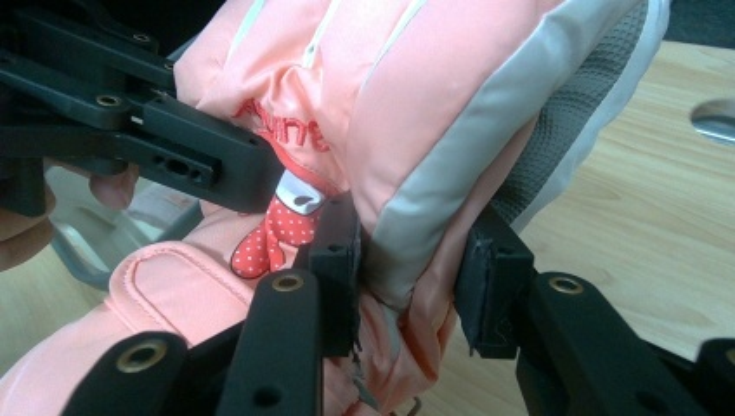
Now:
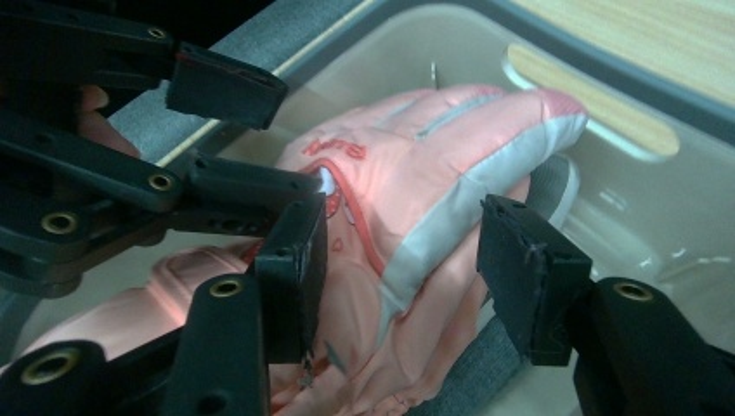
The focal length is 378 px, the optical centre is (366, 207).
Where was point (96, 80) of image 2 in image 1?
moved
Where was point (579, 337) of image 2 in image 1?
on the gripper
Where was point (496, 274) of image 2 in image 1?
on the gripper
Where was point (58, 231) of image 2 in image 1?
moved
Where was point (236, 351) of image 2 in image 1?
on the gripper
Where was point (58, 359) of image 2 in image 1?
on the gripper
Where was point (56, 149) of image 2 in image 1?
moved
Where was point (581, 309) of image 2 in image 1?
on the gripper
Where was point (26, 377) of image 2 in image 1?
on the gripper
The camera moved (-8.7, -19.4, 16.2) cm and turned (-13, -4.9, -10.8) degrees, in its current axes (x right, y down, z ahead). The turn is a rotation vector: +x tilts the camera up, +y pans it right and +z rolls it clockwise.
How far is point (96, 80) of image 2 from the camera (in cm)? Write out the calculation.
Match in image 1: it moved, so can't triangulate
Depth ≈ 11.8 cm
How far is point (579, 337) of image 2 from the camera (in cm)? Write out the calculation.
Match in image 1: it moves with the camera, so can't triangulate
Depth ≈ 6.7 cm
